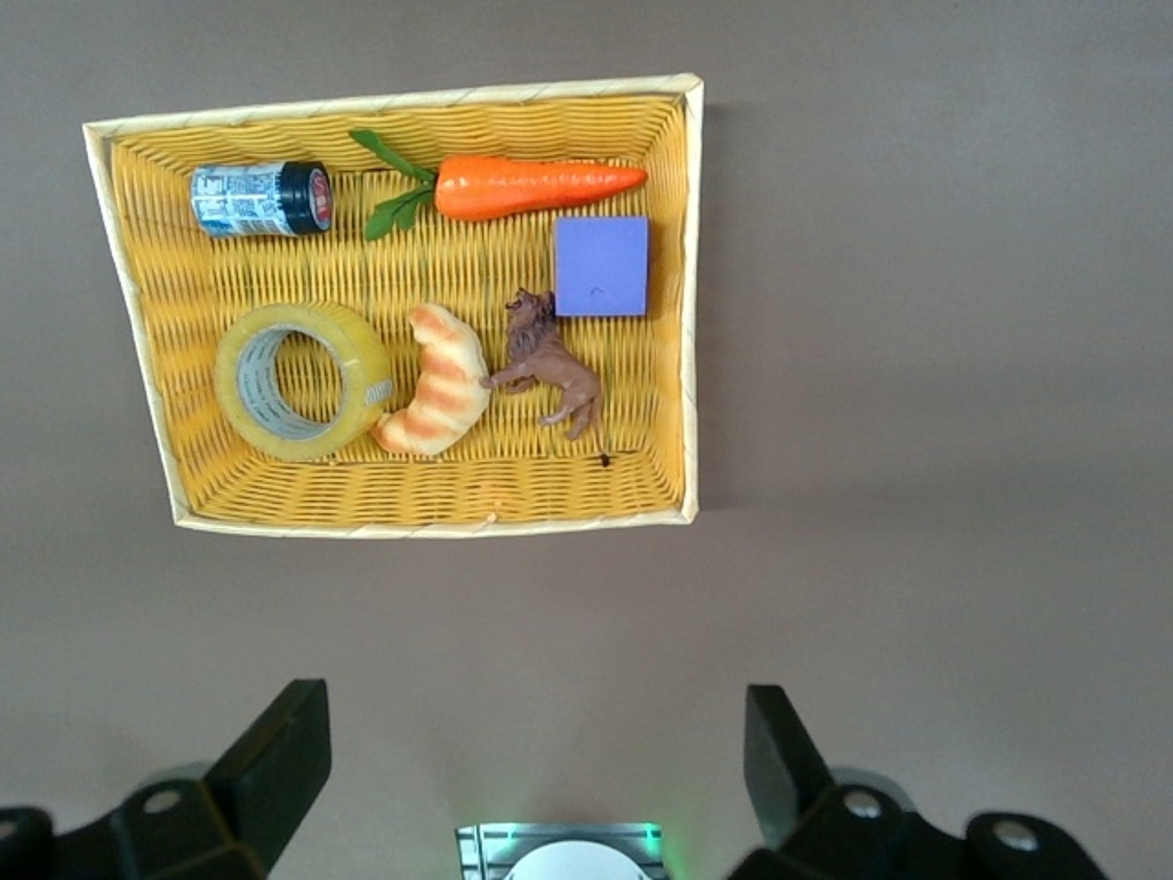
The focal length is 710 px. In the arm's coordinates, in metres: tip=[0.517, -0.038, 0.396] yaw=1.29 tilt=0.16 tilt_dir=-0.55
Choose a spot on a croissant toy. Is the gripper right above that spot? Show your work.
Croissant toy: at (435, 382)
Going straight down, the gripper lands at: (592, 391)
Error right in the image ≈ -0.114 m
Error up in the image ≈ 0.008 m
Image right, in the arm's axes = (cos(yaw), sin(yaw)) = (cos(1.29), sin(1.29)) = (0.277, 0.961)
Image up, in the arm's axes = (-sin(yaw), cos(yaw)) = (-0.961, 0.277)
Move = error right * image right + error up * image up = -0.114 * (0.277, 0.961) + 0.008 * (-0.961, 0.277) = (-0.039, -0.107) m
New position = tip + move = (0.517, -0.038) + (-0.039, -0.107) = (0.478, -0.145) m
Length of the move = sqrt((-0.039)^2 + (-0.107)^2) = 0.114 m
Lined up (within 0.02 m)? 0.114 >= 0.02, so no
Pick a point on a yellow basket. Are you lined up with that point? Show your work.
Yellow basket: at (424, 103)
Going straight down, the gripper lands at: (592, 391)
Error right in the image ≈ -0.101 m
Error up in the image ≈ 0.188 m
Image right, in the arm's axes = (cos(yaw), sin(yaw)) = (cos(1.29), sin(1.29)) = (0.277, 0.961)
Image up, in the arm's axes = (-sin(yaw), cos(yaw)) = (-0.961, 0.277)
Move = error right * image right + error up * image up = -0.101 * (0.277, 0.961) + 0.188 * (-0.961, 0.277) = (-0.209, -0.045) m
New position = tip + move = (0.517, -0.038) + (-0.209, -0.045) = (0.308, -0.083) m
Length of the move = sqrt((-0.209)^2 + (-0.045)^2) = 0.214 m
Lined up (within 0.02 m)? 0.214 >= 0.02, so no
